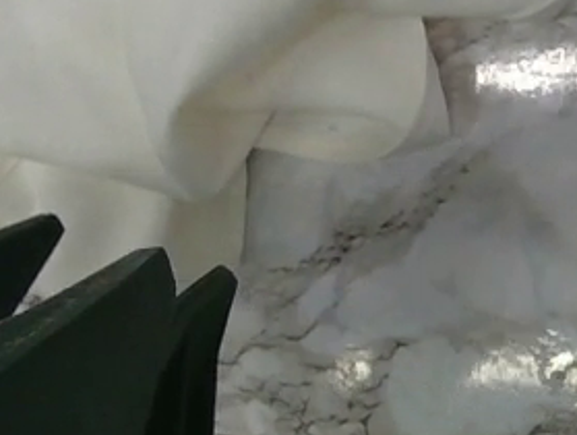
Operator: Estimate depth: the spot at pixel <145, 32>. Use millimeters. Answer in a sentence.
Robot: The spot at pixel <145, 32> lies at roughly 299 mm from the camera.
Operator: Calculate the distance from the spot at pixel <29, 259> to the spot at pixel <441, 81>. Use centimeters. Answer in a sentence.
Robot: Taking depth into account, the spot at pixel <29, 259> and the spot at pixel <441, 81> are 16.3 cm apart.
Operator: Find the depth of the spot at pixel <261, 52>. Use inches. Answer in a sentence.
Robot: Looking through the camera, the spot at pixel <261, 52> is about 10.2 in away.
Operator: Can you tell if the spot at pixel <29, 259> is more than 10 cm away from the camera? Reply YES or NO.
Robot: YES
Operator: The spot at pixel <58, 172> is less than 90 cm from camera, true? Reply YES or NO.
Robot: YES
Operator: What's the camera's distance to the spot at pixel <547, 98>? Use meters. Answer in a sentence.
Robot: Seen from the camera, the spot at pixel <547, 98> lies at a depth of 0.264 m.
